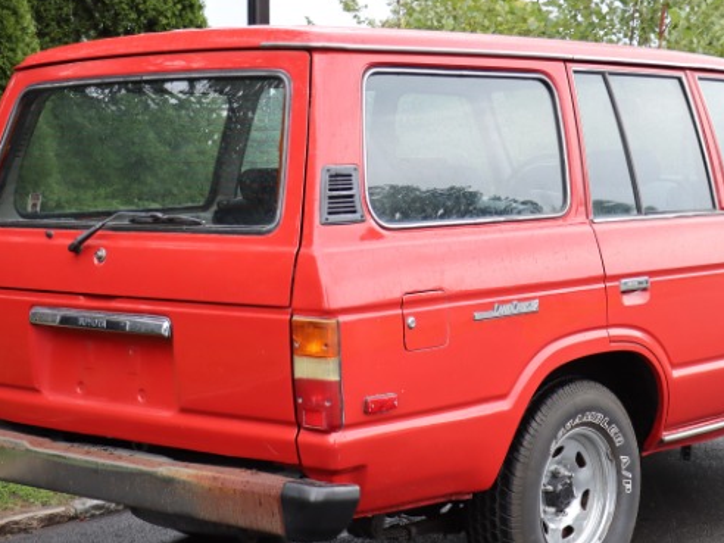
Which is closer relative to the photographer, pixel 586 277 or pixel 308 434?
pixel 308 434

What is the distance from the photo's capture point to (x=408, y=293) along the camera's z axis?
421cm

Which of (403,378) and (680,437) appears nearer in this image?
(403,378)

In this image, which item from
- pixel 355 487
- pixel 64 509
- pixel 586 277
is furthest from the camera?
pixel 64 509

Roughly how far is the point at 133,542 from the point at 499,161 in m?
2.39

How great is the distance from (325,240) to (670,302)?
5.42 feet

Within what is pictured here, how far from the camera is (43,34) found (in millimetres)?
11946

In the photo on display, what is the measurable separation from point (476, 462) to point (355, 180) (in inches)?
39.1

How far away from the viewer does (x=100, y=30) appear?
12150 mm

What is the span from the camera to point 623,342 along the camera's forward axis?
491 centimetres

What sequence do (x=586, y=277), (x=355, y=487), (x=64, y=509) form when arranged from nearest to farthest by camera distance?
(x=355, y=487) → (x=586, y=277) → (x=64, y=509)

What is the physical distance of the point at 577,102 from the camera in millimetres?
5082

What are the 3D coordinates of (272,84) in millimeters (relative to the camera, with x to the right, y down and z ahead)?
(-282, -593, 4345)

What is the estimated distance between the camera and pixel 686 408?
209 inches

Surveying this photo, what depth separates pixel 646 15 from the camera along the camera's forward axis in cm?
1358

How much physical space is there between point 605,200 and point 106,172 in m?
1.82

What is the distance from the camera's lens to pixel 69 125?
4924mm

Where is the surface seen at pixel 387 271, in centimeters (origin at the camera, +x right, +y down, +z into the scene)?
(8, 0, 418)

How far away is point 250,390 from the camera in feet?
13.7

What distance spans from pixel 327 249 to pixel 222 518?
0.87 meters

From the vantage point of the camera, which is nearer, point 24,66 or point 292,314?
point 292,314

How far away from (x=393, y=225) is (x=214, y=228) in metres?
0.57

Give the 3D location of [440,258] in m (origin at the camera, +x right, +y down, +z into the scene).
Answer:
(0.25, -0.04, 4.34)
